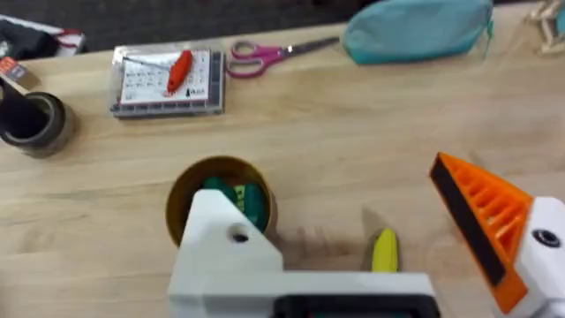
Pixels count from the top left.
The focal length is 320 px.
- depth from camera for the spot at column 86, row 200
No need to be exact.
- approximately 55 cm
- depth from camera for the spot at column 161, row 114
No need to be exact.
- approximately 57 cm
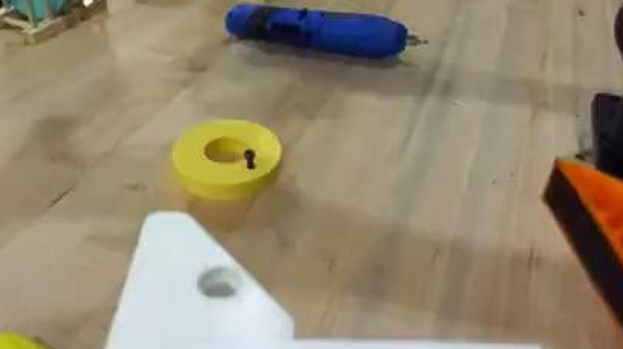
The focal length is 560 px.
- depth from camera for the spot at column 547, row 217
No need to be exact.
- approximately 43 cm
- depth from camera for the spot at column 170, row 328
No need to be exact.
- approximately 12 cm
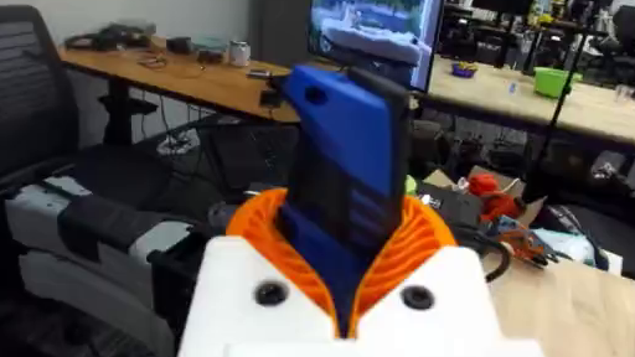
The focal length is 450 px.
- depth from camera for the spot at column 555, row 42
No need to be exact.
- approximately 301 cm
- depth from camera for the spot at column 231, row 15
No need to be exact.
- approximately 304 cm
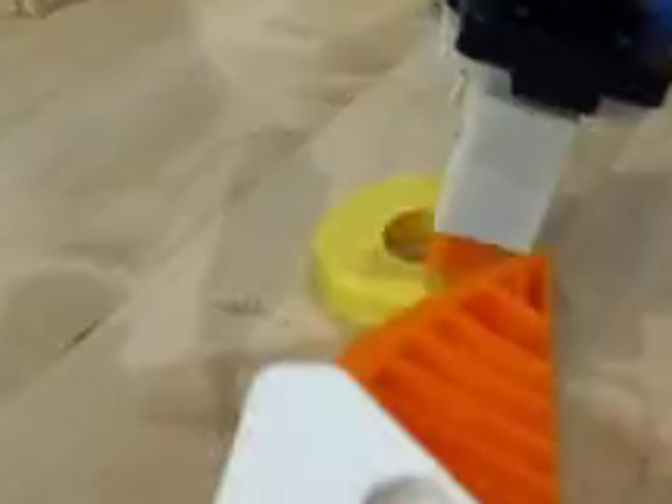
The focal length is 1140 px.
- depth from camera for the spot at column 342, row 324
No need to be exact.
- approximately 44 cm
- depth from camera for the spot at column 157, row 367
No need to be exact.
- approximately 43 cm
